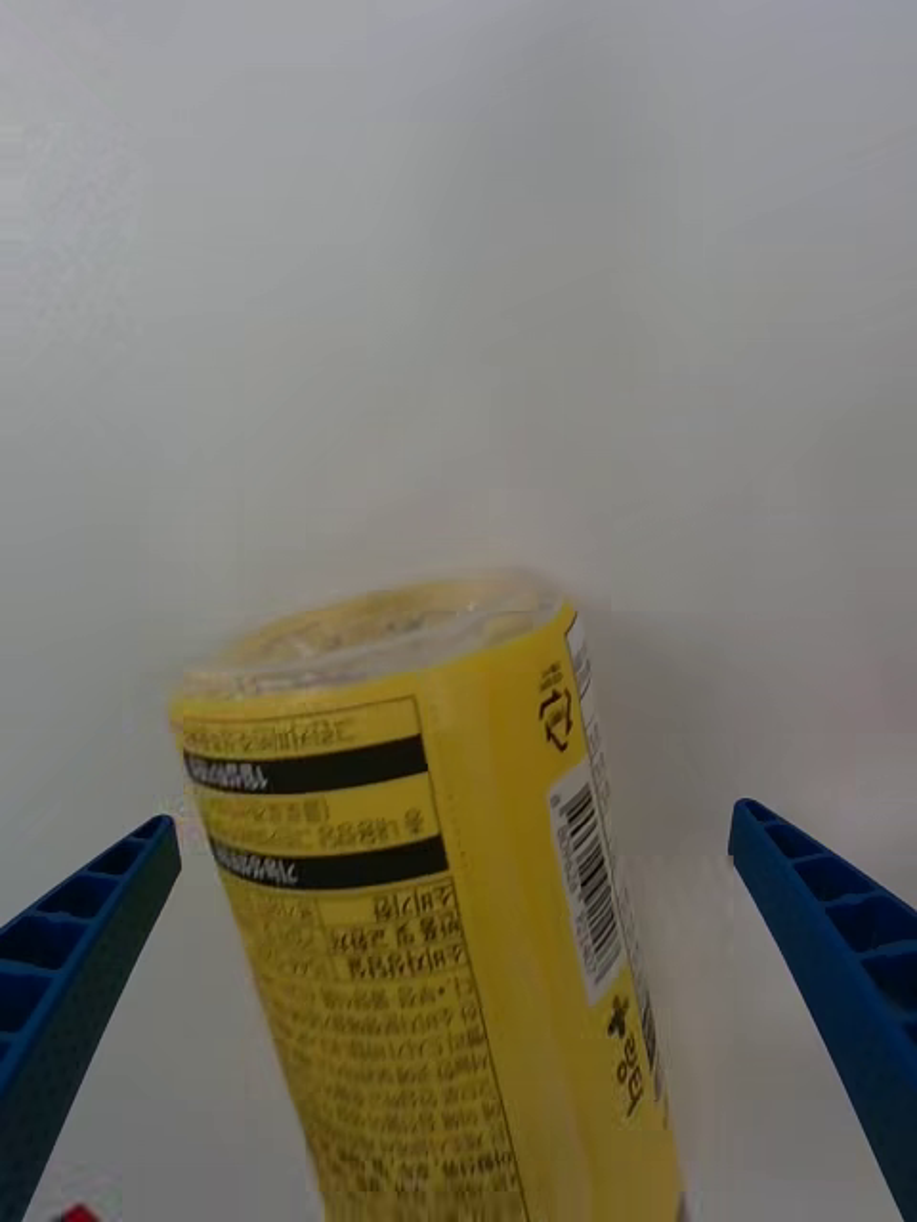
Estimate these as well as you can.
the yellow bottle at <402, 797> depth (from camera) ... 90 millimetres.
